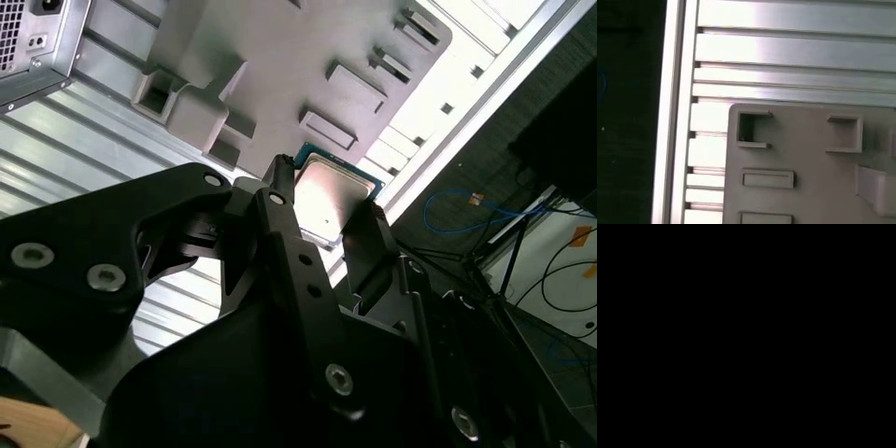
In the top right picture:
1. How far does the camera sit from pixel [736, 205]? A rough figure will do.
37 cm
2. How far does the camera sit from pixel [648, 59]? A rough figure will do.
133 cm
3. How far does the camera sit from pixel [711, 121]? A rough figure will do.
39 cm
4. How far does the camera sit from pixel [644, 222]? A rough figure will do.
126 cm
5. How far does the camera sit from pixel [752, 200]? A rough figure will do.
37 cm
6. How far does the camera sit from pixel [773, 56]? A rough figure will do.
39 cm
